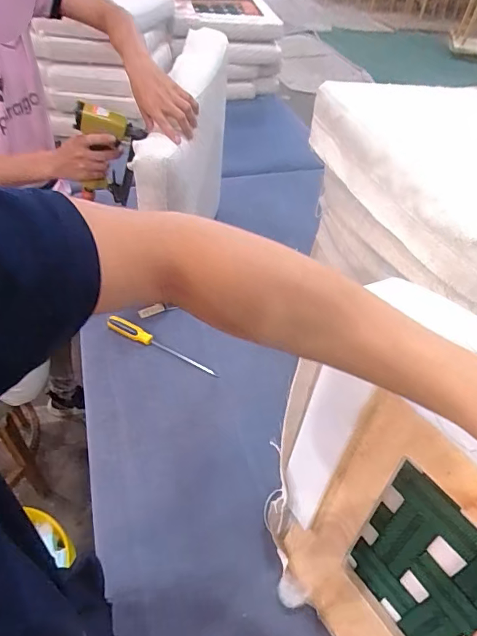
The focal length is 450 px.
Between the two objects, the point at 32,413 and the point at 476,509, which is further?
the point at 32,413

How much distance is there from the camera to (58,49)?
1534mm

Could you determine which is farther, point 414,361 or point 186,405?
point 186,405

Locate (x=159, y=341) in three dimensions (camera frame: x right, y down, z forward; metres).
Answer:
(-0.181, 0.054, 1.027)

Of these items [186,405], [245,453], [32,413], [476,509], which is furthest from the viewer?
[32,413]

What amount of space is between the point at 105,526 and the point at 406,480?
0.507 metres

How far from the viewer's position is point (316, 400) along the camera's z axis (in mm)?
546

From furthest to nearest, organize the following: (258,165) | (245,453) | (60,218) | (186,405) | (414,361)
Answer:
(258,165), (186,405), (245,453), (414,361), (60,218)

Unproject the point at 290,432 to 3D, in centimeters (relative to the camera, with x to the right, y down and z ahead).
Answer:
(6.9, 15.3, 59.8)

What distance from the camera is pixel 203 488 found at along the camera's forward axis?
0.795 m

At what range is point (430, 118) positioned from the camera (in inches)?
35.05

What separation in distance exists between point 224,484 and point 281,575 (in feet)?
0.585

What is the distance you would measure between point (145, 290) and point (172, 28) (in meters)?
1.698

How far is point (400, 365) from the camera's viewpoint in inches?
11.87

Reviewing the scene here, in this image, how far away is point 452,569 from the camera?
18.31 inches

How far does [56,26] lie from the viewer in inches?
56.65

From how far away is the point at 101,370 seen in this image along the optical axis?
0.944 metres

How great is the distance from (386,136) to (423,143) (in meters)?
0.079

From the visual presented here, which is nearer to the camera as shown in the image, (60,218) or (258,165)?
(60,218)

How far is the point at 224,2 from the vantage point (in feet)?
6.404

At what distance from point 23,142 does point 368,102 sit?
73.1 centimetres

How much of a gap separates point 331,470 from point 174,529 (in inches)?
13.14

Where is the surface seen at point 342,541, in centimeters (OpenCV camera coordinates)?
(13.5, 28.9, 57.9)
